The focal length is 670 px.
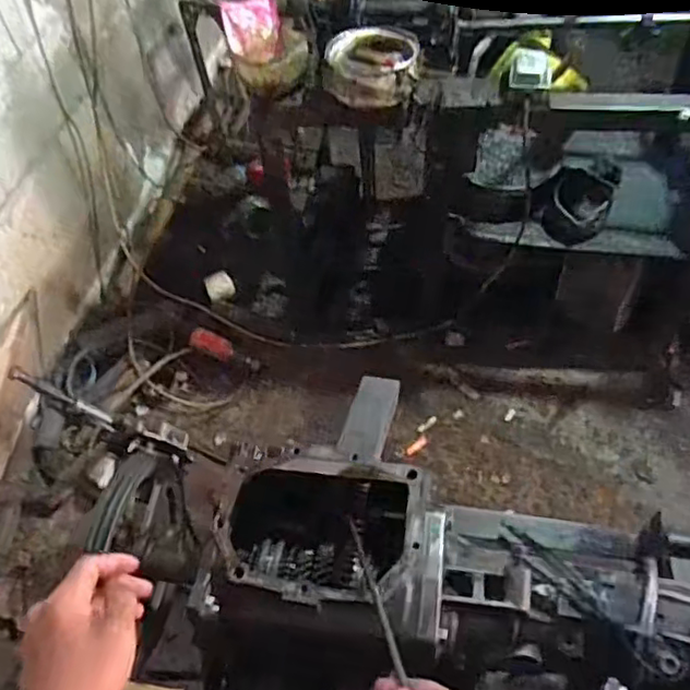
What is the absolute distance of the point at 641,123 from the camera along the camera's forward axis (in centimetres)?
173.7

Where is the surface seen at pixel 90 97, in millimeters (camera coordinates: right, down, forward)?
(-667, -647, 1754)

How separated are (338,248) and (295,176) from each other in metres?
0.256

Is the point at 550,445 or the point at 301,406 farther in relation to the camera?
the point at 301,406

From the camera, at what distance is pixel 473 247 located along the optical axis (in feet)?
5.298

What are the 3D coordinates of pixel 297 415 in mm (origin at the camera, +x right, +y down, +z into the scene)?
(-125, 185, 1758)

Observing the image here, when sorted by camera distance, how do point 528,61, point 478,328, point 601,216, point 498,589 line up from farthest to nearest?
point 478,328 → point 601,216 → point 528,61 → point 498,589

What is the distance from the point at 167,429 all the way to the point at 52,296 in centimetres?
51.6

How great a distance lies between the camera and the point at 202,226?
2.071 meters

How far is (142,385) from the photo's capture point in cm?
172.3

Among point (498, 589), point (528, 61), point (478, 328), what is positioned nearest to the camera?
point (498, 589)

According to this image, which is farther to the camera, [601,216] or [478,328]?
[478,328]

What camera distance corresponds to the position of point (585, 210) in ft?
5.085

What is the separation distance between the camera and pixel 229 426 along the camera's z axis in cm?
166.3

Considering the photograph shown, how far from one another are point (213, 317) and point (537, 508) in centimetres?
96.9

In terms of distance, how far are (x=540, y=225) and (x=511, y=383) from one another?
410 millimetres

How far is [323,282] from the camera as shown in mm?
1932

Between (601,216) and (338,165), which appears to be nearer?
(601,216)

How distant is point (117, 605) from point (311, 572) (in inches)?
9.58

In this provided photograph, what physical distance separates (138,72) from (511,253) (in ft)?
4.001

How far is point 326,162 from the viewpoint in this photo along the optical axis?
6.184 feet

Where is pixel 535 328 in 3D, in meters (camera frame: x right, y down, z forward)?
(0.494, -0.044, 1.737)

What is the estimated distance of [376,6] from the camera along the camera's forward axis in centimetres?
144.8
